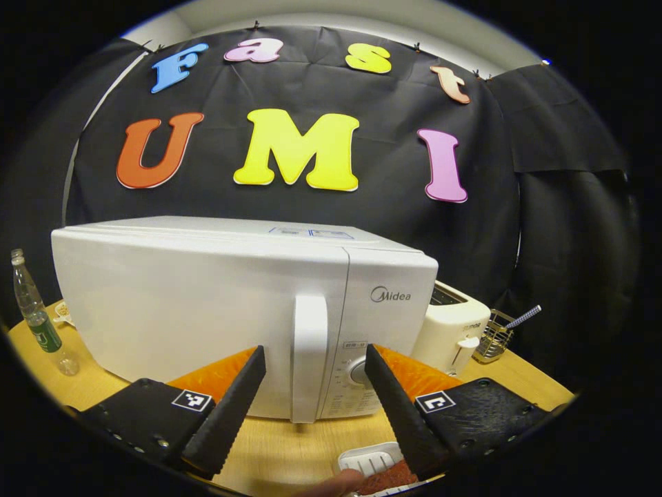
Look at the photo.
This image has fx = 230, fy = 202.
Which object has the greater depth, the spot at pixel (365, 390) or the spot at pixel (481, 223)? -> spot at pixel (481, 223)
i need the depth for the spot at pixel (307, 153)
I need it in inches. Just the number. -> 22
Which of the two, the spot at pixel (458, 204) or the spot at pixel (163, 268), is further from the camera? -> spot at pixel (458, 204)
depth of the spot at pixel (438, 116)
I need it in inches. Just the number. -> 24
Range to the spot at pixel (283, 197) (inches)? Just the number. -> 22
